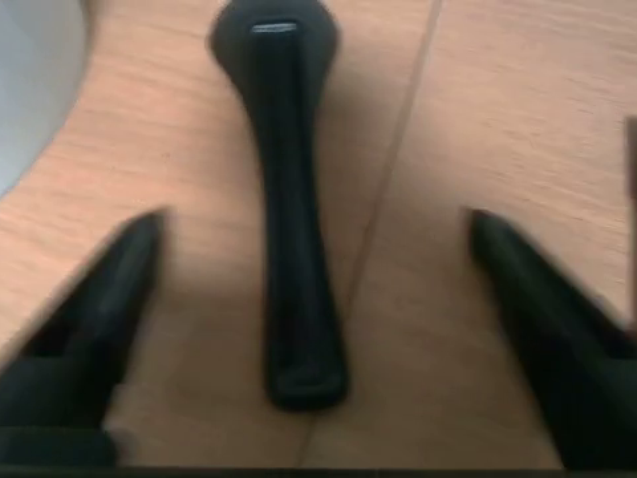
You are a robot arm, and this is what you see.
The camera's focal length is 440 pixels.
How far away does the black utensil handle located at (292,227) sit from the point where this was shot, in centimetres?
13.7cm.
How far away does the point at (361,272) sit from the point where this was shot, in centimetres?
15.3cm.
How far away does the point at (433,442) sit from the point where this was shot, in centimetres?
13.2cm.
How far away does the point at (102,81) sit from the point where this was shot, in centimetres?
17.0cm.
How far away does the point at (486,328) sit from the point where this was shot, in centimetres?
14.8cm.
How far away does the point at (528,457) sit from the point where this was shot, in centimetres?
13.2cm.
